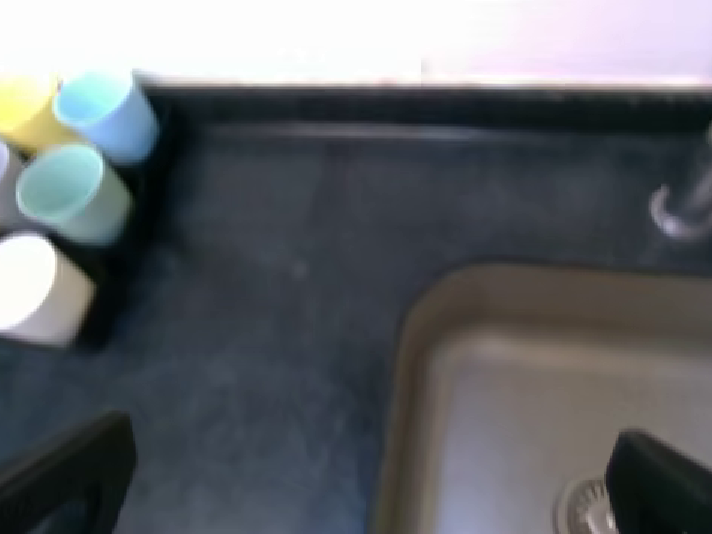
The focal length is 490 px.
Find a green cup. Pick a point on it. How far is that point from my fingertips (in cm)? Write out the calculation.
Where the fingertips would meet: at (372, 449), depth ≈ 9.7 cm
Green cup: at (75, 197), depth ≈ 41.8 cm
Forward = object depth − fingertip depth = 41.8 − 9.7 = 32.1 cm
Right of the fingertips ≈ -25.3 cm
Down from the fingertips ≈ -10.1 cm
Distance = √(forward² + right² + down²) = √(32.1² + (-25.3)² + (-10.1)²) = 42.1 cm
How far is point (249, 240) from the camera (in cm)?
45.0
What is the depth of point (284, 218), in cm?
45.5
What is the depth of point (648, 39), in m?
0.37
